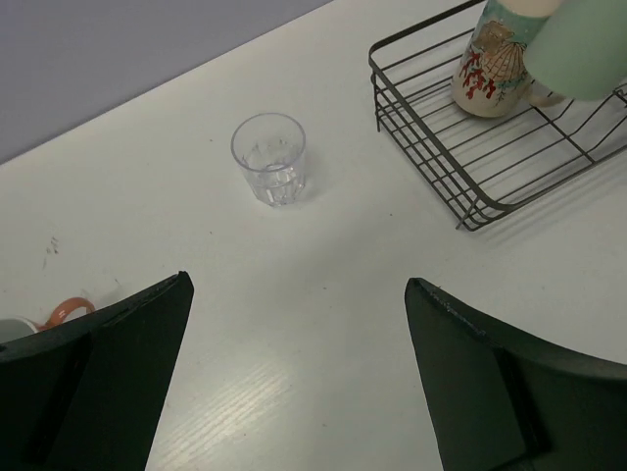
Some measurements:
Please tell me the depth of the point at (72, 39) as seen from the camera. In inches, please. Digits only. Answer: 18.9
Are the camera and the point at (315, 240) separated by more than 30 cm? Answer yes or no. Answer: yes
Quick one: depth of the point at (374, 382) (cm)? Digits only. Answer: 39.5
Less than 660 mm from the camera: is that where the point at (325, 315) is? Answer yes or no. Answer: yes
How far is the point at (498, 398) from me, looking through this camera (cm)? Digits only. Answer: 7.6
